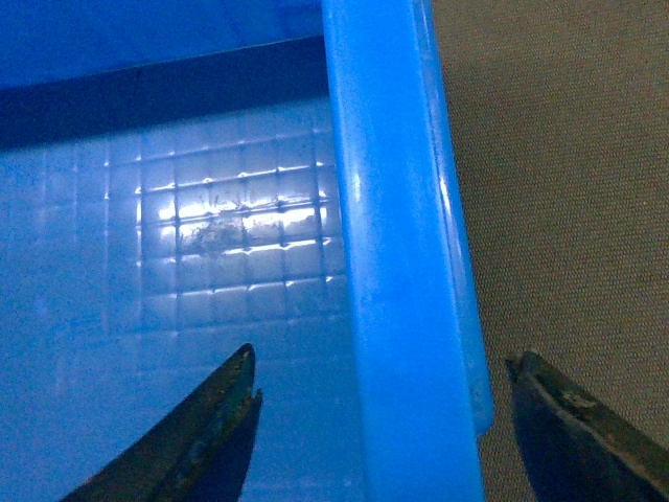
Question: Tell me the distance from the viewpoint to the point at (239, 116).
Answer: It's 240 mm away.

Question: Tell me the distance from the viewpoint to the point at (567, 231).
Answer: It's 226 mm away.

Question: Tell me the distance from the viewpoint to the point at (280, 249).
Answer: It's 228 mm away.

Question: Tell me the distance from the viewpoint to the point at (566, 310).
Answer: It's 218 mm away.

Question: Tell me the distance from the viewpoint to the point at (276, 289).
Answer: It's 224 mm away.

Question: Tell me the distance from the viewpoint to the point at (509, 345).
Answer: It's 218 mm away.

